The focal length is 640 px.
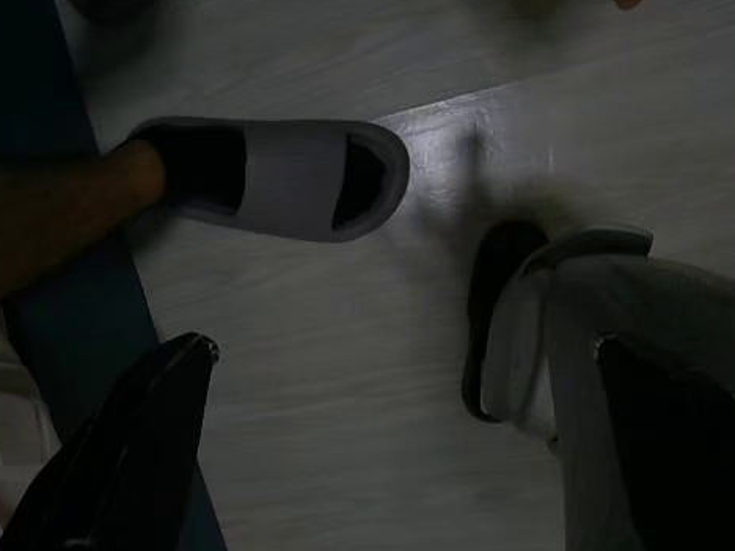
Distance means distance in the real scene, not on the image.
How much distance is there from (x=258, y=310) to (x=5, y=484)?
0.939 feet

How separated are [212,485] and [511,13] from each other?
1.757ft

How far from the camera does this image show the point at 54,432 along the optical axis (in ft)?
1.398

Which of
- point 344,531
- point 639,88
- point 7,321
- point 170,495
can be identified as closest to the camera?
point 170,495

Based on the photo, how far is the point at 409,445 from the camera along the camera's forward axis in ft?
2.043

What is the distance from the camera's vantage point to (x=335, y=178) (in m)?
0.540

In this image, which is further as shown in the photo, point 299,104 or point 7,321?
point 299,104

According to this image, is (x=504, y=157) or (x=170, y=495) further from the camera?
(x=504, y=157)

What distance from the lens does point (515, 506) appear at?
619 mm

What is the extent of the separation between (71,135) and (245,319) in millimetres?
234

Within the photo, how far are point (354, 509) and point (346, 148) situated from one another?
1.186ft

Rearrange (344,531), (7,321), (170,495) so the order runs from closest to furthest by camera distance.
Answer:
1. (170,495)
2. (7,321)
3. (344,531)

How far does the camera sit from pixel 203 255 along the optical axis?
0.609 m

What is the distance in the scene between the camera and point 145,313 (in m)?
0.622

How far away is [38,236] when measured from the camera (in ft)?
1.171

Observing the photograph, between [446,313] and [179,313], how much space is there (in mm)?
260

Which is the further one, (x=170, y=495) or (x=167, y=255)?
(x=167, y=255)

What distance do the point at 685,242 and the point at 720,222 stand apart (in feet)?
0.105

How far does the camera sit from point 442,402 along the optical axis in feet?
2.000

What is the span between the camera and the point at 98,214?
1.312 feet

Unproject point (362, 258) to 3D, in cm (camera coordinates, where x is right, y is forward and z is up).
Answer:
(-0.5, 58.9, 1.6)

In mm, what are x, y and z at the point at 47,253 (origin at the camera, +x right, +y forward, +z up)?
(-184, 366, 13)

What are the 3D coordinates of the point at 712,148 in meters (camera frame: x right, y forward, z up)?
(0.289, 0.540, 0.107)
